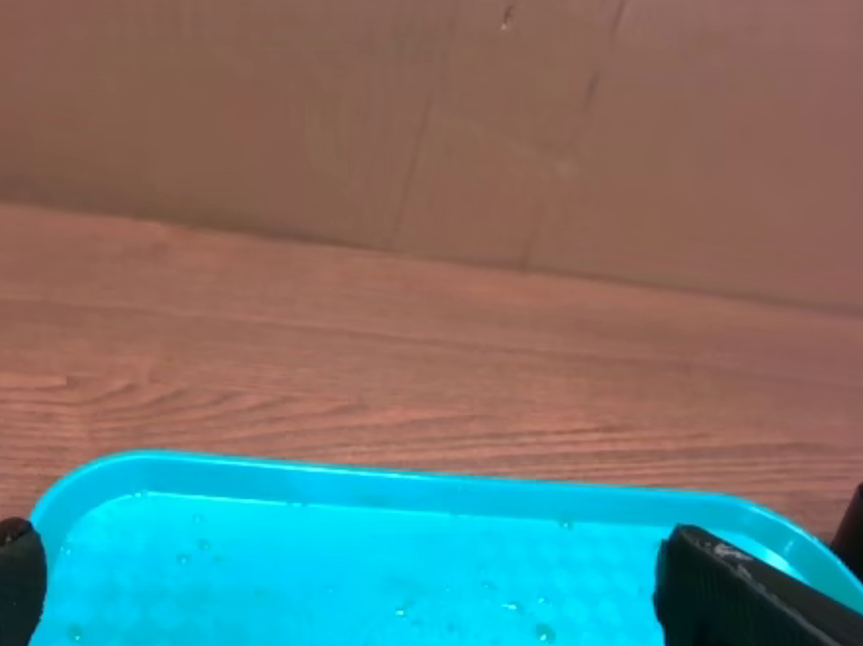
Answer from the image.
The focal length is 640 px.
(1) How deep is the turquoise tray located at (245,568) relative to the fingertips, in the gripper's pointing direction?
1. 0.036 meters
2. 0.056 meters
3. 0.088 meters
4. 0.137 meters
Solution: 4. 0.137 meters
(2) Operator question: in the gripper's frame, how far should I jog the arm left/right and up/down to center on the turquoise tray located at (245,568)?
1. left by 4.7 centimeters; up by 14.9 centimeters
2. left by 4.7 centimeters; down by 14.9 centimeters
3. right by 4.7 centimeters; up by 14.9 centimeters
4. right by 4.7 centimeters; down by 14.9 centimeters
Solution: 2. left by 4.7 centimeters; down by 14.9 centimeters
